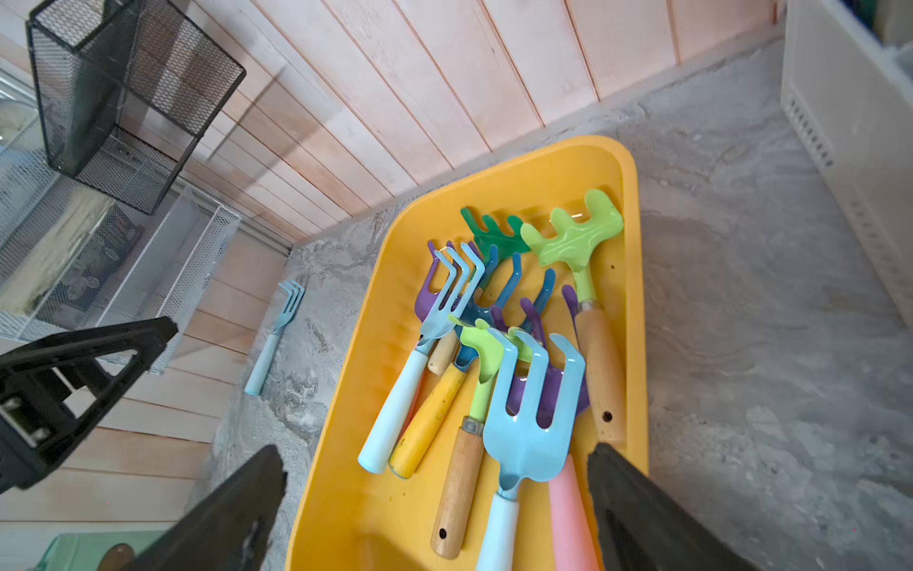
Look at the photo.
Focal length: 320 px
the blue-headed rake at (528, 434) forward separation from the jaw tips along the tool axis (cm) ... 8.7
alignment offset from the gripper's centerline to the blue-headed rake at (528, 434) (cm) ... right by 5.9 and down by 9.3
